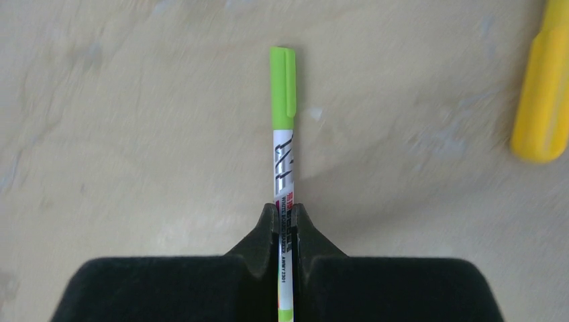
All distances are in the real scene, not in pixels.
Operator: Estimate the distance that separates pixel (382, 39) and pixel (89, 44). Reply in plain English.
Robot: The real-world distance between pixel (382, 39) and pixel (89, 44) is approximately 160 millimeters.
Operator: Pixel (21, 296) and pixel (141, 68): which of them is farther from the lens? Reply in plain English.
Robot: Between pixel (141, 68) and pixel (21, 296), the one that lies farther from the camera is pixel (21, 296).
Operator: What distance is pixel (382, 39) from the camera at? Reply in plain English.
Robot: The range from the camera to pixel (382, 39) is 142 millimeters.
